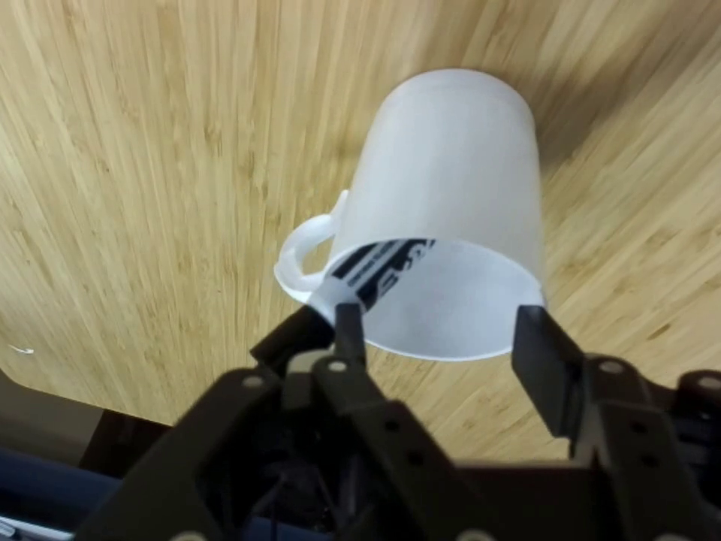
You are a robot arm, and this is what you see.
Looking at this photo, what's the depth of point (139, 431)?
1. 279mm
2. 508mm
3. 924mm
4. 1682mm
3
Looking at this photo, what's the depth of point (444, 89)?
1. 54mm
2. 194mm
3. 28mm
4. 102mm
2
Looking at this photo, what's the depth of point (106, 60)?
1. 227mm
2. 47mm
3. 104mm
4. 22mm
1
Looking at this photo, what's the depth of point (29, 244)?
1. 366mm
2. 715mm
1
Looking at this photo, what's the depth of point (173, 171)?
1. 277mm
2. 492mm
1
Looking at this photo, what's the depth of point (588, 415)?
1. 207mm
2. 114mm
2
